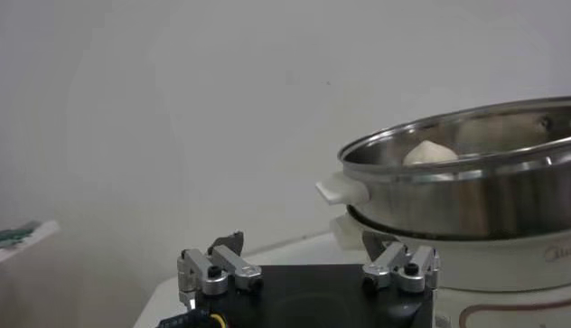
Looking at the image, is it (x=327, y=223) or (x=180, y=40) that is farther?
(x=327, y=223)

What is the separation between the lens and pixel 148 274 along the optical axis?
67.3cm

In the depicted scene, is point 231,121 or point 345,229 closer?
point 345,229

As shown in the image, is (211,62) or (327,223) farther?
(327,223)

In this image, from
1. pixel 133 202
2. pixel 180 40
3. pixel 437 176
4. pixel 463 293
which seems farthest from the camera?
pixel 133 202

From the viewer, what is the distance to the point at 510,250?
0.801 feet

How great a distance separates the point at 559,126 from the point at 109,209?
79.0 cm

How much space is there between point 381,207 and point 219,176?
420 millimetres

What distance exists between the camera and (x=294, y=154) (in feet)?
2.139

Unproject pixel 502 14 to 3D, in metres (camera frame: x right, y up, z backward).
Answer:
(0.467, 0.320, -0.631)

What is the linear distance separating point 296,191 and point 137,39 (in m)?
0.446

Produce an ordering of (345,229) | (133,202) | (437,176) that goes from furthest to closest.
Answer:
(133,202)
(345,229)
(437,176)

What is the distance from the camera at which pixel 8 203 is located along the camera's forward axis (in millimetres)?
617

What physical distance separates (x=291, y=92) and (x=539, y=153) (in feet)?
1.527

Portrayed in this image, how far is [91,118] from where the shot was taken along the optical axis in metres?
0.600

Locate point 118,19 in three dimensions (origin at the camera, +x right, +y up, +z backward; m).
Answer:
(-0.321, 0.278, -0.572)

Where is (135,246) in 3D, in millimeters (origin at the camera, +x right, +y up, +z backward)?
(-335, -183, -658)

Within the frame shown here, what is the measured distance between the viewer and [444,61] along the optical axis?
2.103 ft

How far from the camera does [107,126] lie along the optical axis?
1.985 feet

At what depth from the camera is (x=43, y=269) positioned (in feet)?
2.132

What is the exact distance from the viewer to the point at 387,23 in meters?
0.617

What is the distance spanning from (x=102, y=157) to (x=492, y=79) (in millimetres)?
863

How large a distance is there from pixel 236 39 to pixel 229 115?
0.497 feet
